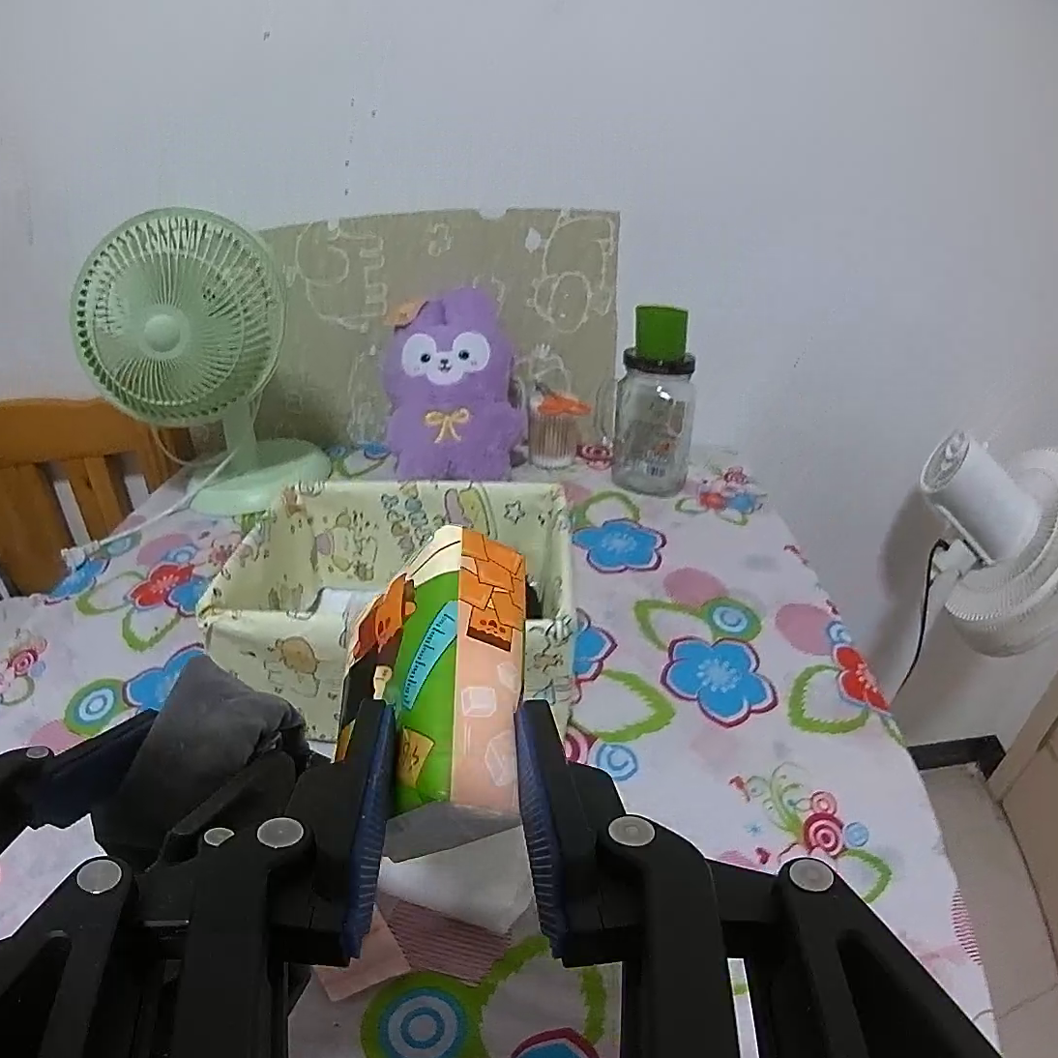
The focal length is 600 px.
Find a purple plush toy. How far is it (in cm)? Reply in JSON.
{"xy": [455, 422], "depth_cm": 57.9}
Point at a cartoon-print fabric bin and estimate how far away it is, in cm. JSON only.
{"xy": [331, 536], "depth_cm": 43.2}
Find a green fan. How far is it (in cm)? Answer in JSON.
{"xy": [180, 295], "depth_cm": 43.9}
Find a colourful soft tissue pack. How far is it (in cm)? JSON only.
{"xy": [438, 645], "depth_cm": 12.6}
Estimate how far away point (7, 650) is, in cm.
41.6
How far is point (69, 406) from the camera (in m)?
0.710
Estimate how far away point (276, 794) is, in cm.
14.4
